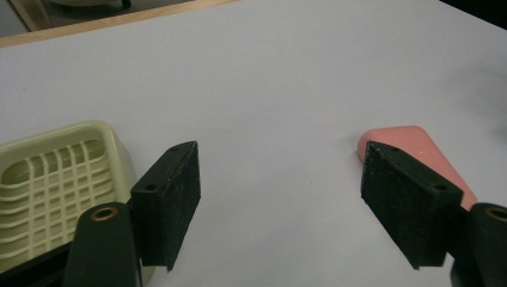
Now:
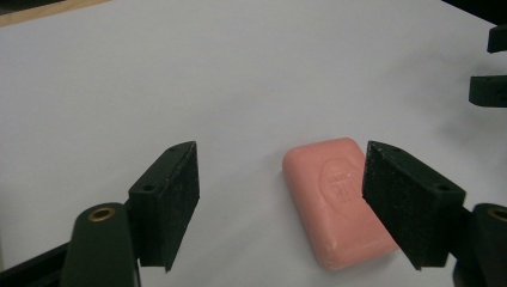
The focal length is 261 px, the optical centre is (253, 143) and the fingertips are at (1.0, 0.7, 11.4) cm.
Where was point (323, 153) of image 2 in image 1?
[397, 136]
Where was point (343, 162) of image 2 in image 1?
[416, 143]
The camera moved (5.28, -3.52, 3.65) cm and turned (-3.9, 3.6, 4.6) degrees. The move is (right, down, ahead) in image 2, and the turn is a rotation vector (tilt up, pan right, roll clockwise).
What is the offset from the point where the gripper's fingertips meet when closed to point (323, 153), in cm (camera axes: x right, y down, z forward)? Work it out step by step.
Match in image 1: (397, 136)
Lens distortion: small
Corrected for the turn = (397, 136) rotated by (3.9, -3.6, -4.6) degrees = (375, 108)
Parallax in x = 375 - 323 = 52 px
Pixels from centre = 375 - 253 = 122 px
Depth = (focal length * move right - pixels from centre * move ahead) / parallax = (261 * 5.28 - 122 * 3.65) / 52 = (1378.08 - 445.3) / 52 = 932.78 / 52 = 17.9 cm
Right of the camera = (x - centre x) * depth / focal length = (323 - 253) * 17.9 / 261 = 4.8 cm
Down from the camera = (y - centre y) * depth / focal length = (153 - 143) * 17.9 / 261 = 0.7 cm
From the fingertips = (right, down, depth) - fingertips = (4.8, 0.7, 17.9) - (1.0, 0.7, 11.4) = (3.8, 0.0, 6.5) cm
Between the fingers? no
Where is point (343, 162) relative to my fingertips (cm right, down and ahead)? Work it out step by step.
Match in image 1: (416, 143)
Lens distortion: small
Corrected for the turn = (416, 143) rotated by (3.9, -3.6, -4.6) degrees = (393, 114)
Parallax in x = 393 - 343 = 50 px
Pixels from centre = 393 - 253 = 140 px
Depth = (focal length * move right - pixels from centre * move ahead) / parallax = (261 * 5.28 - 140 * 3.65) / 50 = (1378.08 - 511) / 50 = 867.08 / 50 = 17.3 cm
Right of the camera = (x - centre x) * depth / focal length = (343 - 253) * 17.3 / 261 = 6.0 cm
Down from the camera = (y - centre y) * depth / focal length = (162 - 143) * 17.3 / 261 = 1.3 cm
From the fingertips = (right, down, depth) - fingertips = (6.0, 1.3, 17.3) - (1.0, 0.7, 11.4) = (5.0, 0.6, 5.9) cm
Between the fingers? no
